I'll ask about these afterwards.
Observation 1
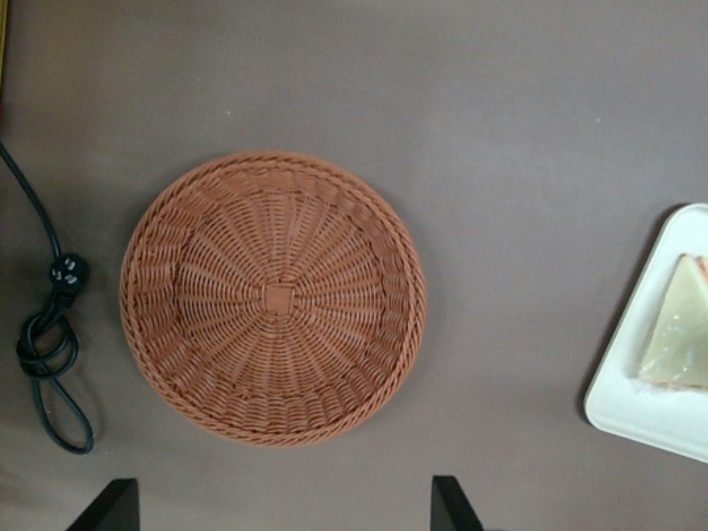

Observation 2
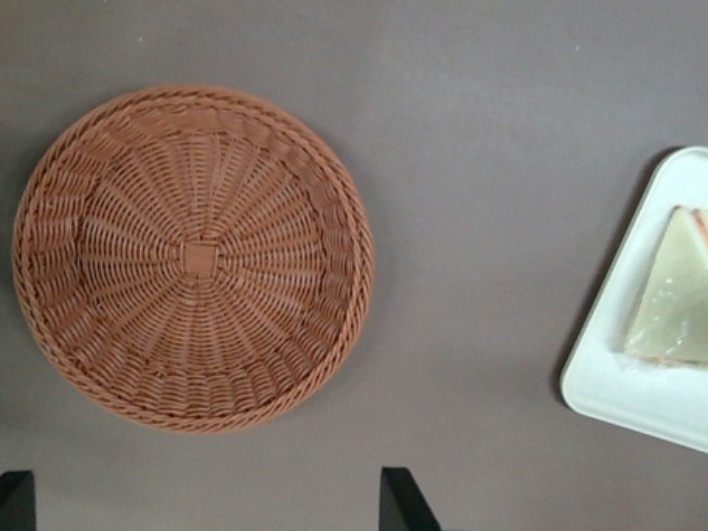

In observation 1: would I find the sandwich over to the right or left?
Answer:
right
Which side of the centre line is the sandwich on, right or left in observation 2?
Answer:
right
